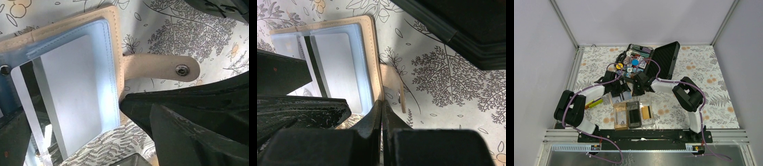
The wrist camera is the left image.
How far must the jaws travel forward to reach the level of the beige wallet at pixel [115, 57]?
3.5 cm.

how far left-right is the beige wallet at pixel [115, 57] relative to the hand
That's 1.5 cm right.

